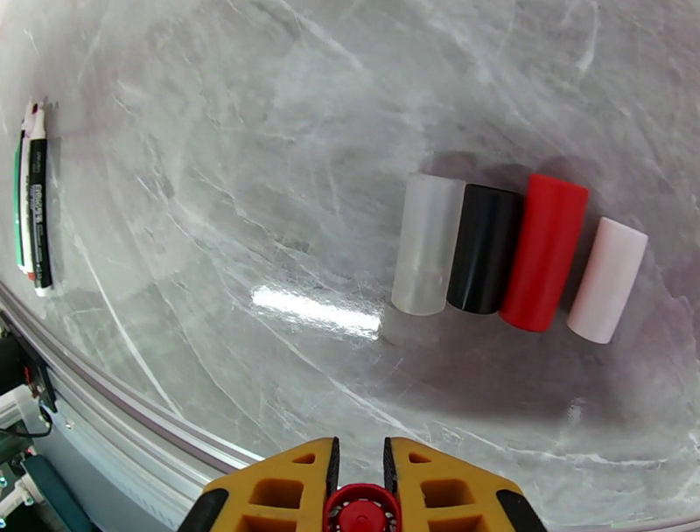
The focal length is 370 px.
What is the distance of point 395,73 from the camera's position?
9.5cm

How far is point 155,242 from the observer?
14.2cm

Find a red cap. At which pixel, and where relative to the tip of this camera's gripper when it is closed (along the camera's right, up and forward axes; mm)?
(362, 508), offset (-2, 2, -29)

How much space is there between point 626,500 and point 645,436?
0.04 metres

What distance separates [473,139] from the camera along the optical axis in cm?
9.3

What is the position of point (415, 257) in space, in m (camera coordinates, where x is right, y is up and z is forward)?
(0.015, 0.003, 0.097)

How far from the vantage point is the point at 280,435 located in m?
0.14

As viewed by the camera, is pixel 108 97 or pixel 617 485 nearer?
pixel 617 485

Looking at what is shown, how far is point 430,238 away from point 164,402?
166 millimetres

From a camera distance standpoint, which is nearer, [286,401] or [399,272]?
[399,272]

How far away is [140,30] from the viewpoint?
12.0cm

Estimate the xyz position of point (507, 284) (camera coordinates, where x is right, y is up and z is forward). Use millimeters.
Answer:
(38, -4, 89)

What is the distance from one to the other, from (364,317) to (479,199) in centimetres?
5.2

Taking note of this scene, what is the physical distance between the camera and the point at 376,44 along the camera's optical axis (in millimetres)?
94

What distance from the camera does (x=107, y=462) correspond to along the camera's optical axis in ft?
0.79

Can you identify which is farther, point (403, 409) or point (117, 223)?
point (117, 223)

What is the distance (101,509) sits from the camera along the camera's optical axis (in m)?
0.34
